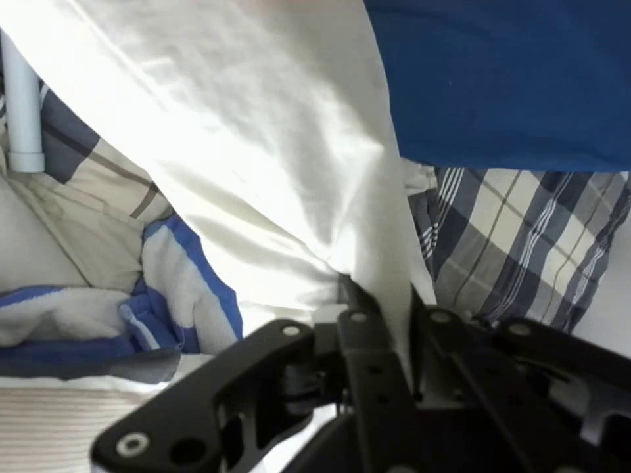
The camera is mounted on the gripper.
### Tell me if pixel column 420, row 320 is nearer to the camera than 6.7 cm. Yes or no?
No

### Estimate the distance from the camera to pixel column 29, row 274. Answer in centimeters. Answer in a sentence.
The estimated depth of pixel column 29, row 274 from the camera is 44.0 cm.

### Let me know the depth of pixel column 30, row 98. Answer in centimeters. Answer in a sentence.
Along the camera's viewing axis, pixel column 30, row 98 is 40.1 cm out.

### Let me know how far beyond pixel column 116, row 288 pixel column 618, row 133 sits along the viewing direction. Answer in centimeters. Answer in a sentence.
With pixel column 116, row 288 set to zero depth, pixel column 618, row 133 sits at 41.6 cm.

### What distance is pixel column 394, row 425 from the camera at (centimeters)? Answer in a sentence.
Looking through the camera, pixel column 394, row 425 is about 8.2 cm away.

### Given 40 cm, is pixel column 527, row 178 nearer the camera than that? Yes or no?
No

